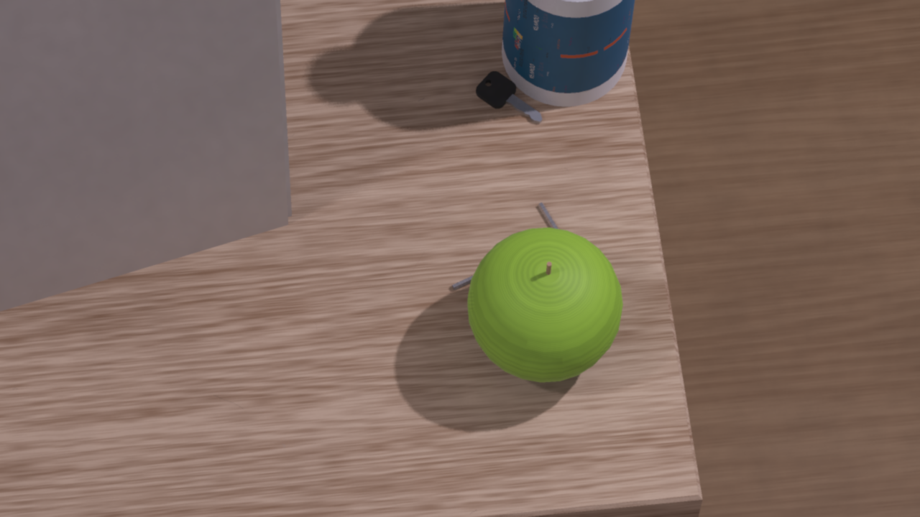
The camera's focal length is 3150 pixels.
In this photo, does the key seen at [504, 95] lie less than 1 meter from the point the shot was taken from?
Nope
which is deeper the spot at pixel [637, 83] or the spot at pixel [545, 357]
The spot at pixel [637, 83] is the more distant one.
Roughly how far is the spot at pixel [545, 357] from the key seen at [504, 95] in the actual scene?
0.19 meters
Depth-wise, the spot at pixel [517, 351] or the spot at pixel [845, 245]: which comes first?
That would be the spot at pixel [517, 351].
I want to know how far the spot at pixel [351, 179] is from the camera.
The camera is 1.72 meters from the spot at pixel [351, 179].
